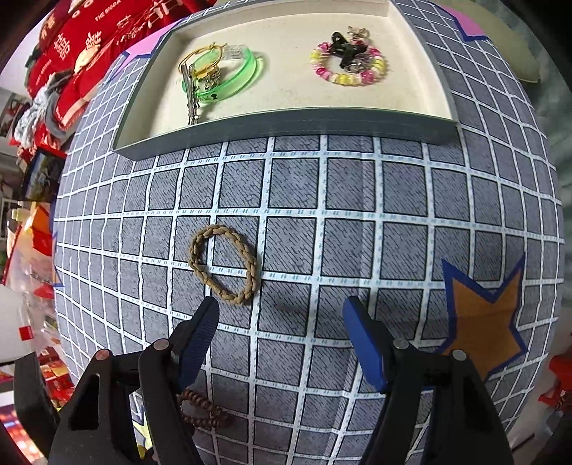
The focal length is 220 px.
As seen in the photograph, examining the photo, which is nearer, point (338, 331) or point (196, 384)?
point (338, 331)

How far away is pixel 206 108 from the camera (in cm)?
16.4

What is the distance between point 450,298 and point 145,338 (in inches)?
10.23

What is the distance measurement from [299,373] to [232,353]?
0.169ft

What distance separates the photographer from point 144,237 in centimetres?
17.4

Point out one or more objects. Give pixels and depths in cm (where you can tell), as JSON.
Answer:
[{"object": "tan braided bracelet", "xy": [224, 263]}, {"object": "cream tray", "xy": [286, 122], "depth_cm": 12.9}, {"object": "metal hair clip", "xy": [189, 94], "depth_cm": 14.6}, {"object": "pink-yellow beaded bracelet", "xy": [349, 68]}, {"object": "green bangle", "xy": [226, 77]}]

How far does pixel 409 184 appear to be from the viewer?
0.415 ft

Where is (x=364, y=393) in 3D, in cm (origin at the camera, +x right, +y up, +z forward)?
(6.1, -10.8, 12.4)

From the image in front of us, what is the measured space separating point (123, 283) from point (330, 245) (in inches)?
7.81

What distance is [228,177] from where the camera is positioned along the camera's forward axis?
156 millimetres

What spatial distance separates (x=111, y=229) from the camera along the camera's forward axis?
18.9cm

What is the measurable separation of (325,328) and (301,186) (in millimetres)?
95

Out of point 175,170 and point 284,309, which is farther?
point 175,170

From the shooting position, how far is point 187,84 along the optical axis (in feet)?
0.462

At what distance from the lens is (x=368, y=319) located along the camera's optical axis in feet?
0.302

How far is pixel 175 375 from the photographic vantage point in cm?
6.2

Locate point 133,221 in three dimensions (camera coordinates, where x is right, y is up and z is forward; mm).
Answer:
(-143, 23, 180)

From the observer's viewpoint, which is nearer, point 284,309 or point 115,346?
point 284,309
